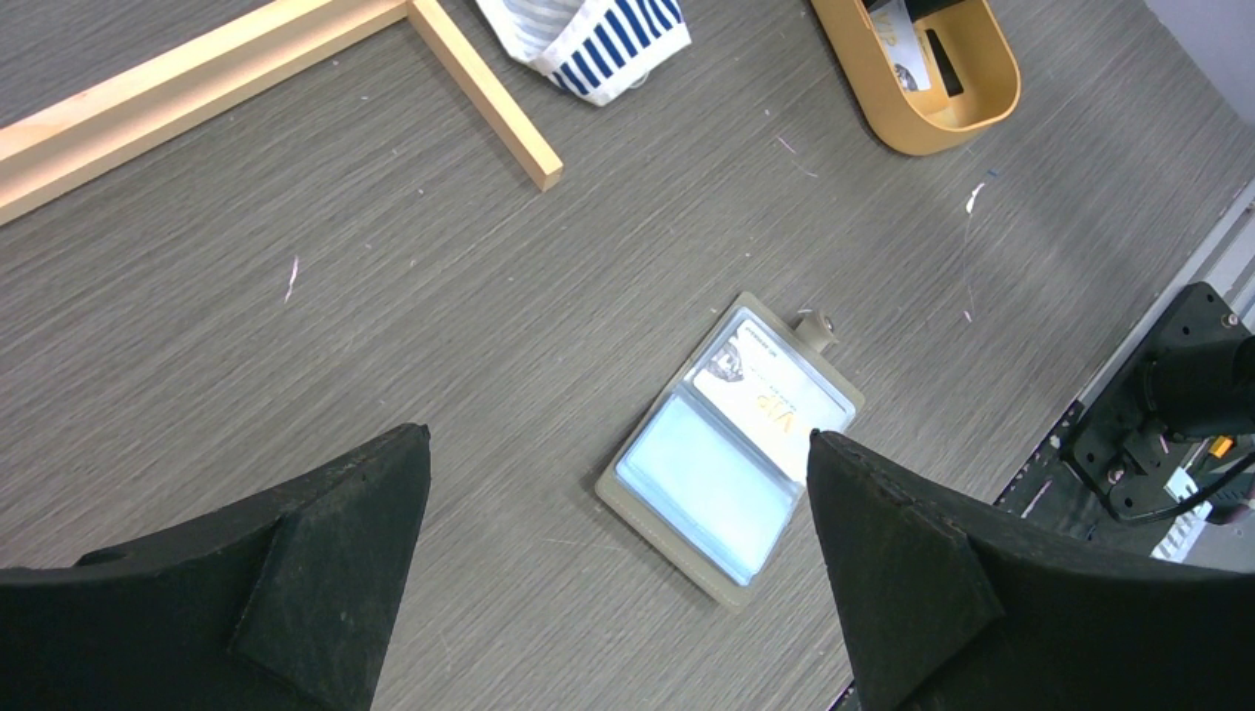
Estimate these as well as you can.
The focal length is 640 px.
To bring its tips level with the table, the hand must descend 0.207 m.
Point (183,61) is 0.041 m above the table.
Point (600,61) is 0.031 m above the table.
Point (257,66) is 0.016 m above the table.
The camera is 0.354 m above the table.
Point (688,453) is 0.030 m above the table.
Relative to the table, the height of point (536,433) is 0.000 m.
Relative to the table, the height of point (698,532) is 0.044 m.
